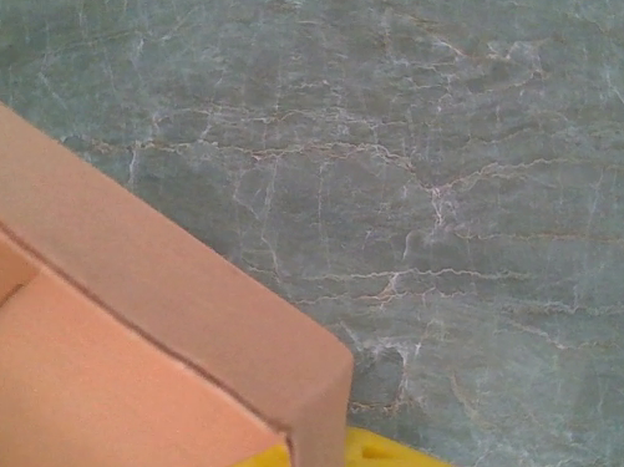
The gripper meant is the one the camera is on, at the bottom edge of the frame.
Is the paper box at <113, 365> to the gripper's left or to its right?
Left

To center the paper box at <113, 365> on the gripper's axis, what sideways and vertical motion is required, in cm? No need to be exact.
Left by 9 centimetres, down by 5 centimetres

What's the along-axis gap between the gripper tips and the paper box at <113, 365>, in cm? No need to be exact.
About 10 centimetres

